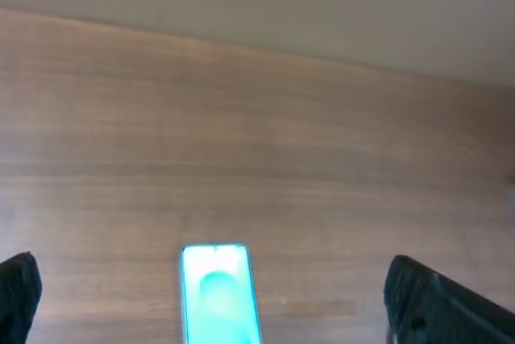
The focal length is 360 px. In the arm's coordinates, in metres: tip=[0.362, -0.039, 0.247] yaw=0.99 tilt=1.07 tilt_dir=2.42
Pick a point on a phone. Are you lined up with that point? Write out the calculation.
Phone: pixel (219, 301)
Going straight down, the gripper lands: below the picture
Offset right in the picture ≈ 0.067 m
Offset up in the picture ≈ 0.043 m
Picture right, in the arm's axes = (cos(yaw), sin(yaw)) = (cos(0.99), sin(0.99)) = (0.549, 0.836)
Picture up, in the arm's axes = (-sin(yaw), cos(yaw)) = (-0.836, 0.549)
Move = offset right × picture right + offset up × picture up = 0.067 × (0.549, 0.836) + 0.043 × (-0.836, 0.549) = (0.001, 0.080) m
Goal = tip + move = (0.362, -0.039) + (0.001, 0.080) = (0.363, 0.041) m
Length of the move = √(0.001² + 0.080²) = 0.080 m
Lined up (within 0.02 m)? 0.080 ≥ 0.02, so no
